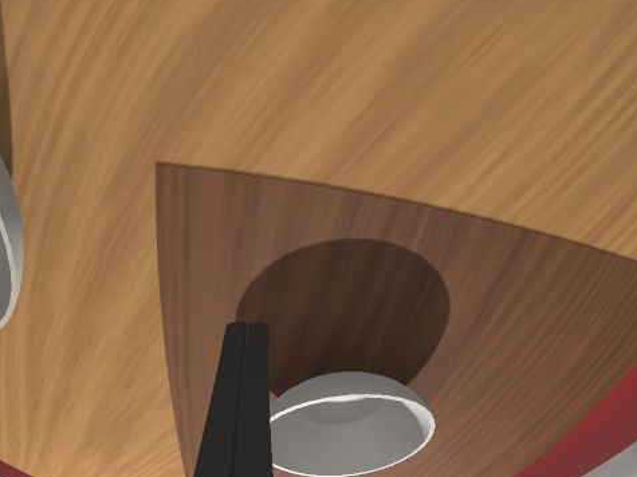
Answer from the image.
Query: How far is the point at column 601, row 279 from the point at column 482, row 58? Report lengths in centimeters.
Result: About 16.8 centimeters, straight-line.
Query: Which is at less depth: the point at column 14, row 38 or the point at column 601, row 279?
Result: The point at column 14, row 38, it seems.
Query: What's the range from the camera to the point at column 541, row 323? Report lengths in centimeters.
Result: 21.3 centimeters.
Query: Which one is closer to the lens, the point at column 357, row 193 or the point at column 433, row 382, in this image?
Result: the point at column 357, row 193
